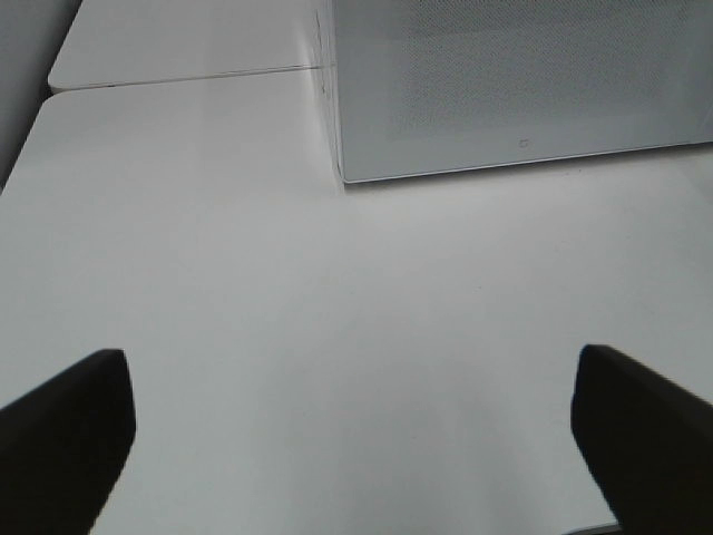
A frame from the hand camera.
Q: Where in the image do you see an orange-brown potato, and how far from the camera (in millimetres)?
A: No orange-brown potato in view, so I can't say.
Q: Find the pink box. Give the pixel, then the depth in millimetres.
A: I can't answer that: there isn't a pink box in the photo.
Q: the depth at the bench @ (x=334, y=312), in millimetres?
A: Approximately 423 mm.
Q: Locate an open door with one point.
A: This image doesn't seem to have an open door in it.
